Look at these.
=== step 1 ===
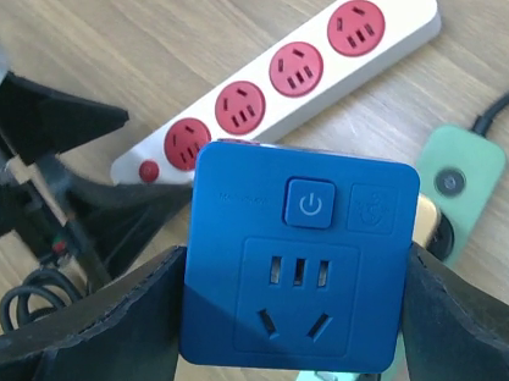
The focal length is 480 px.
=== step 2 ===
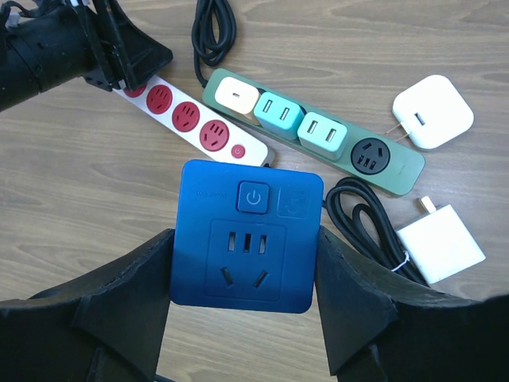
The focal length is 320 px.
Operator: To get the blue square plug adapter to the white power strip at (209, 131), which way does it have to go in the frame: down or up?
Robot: up
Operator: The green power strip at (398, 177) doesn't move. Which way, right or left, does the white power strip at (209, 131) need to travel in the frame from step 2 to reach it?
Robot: right
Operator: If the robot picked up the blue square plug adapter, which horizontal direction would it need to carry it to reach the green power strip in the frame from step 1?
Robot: right
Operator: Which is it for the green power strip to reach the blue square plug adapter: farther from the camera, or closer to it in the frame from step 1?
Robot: closer
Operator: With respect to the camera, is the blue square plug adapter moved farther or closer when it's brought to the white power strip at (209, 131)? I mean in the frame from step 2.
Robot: farther
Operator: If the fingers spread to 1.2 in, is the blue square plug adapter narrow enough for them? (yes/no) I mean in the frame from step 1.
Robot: no
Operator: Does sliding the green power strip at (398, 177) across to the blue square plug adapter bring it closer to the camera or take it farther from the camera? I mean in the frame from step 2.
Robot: closer
